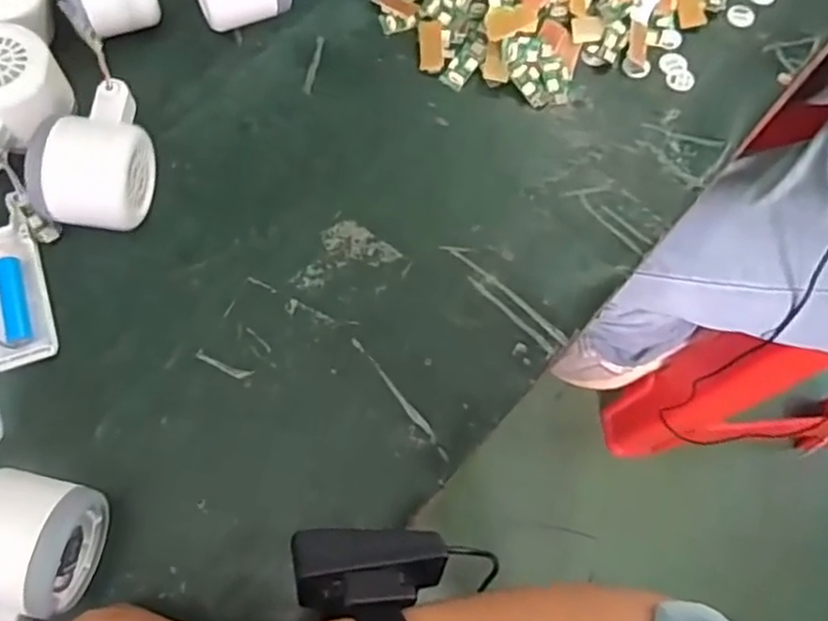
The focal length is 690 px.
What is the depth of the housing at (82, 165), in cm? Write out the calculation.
Edge pixels: (109, 79), (109, 231)
Physical size ≈ 8.7 cm
Size in the image = 231 - 79 = 152 px
Distance from the camera = focal length × physical size / size in the image = 690 × 8.7 / 152 = 39.5 cm
